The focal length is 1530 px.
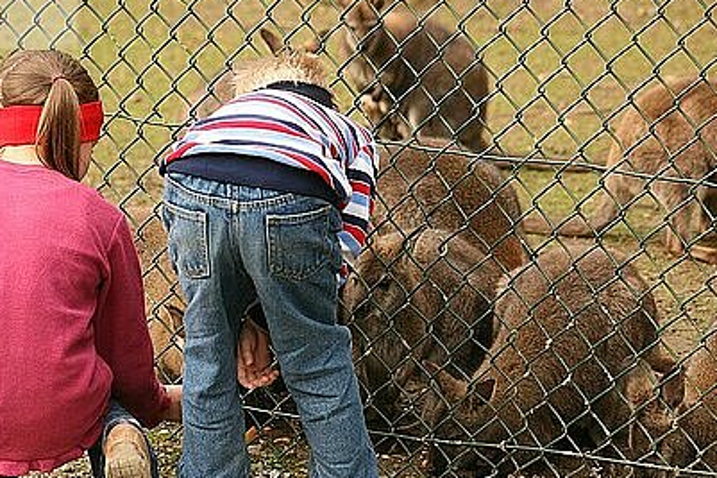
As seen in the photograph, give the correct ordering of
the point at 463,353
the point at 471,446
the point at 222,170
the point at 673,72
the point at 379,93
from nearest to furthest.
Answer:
1. the point at 222,170
2. the point at 471,446
3. the point at 463,353
4. the point at 379,93
5. the point at 673,72

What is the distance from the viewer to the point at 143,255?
18.0ft

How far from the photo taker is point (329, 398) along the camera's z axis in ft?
13.0

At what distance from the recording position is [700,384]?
4.72 m

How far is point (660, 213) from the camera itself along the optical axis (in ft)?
26.8

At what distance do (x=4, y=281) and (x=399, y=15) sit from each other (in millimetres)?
6810

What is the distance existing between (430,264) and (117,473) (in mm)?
1661

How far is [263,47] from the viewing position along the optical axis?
11.3 meters

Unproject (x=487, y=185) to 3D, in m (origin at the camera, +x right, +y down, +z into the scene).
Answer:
(0.52, -0.22, 6.22)

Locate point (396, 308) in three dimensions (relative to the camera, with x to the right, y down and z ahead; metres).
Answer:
(0.13, 0.24, 5.24)

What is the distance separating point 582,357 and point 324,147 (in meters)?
1.65

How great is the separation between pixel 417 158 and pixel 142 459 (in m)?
2.61

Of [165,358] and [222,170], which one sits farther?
[165,358]

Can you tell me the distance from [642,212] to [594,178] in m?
0.53

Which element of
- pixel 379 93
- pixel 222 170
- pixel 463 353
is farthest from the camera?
pixel 379 93

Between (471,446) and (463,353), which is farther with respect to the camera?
(463,353)

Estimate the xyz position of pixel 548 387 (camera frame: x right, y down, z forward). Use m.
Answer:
(0.63, 0.49, 5.05)

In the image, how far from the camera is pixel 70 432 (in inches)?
155

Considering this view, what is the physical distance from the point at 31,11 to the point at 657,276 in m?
7.38

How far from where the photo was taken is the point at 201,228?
3829 millimetres

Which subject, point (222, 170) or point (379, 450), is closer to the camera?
point (222, 170)

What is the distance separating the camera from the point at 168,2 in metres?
13.5

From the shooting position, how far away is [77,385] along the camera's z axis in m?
3.91
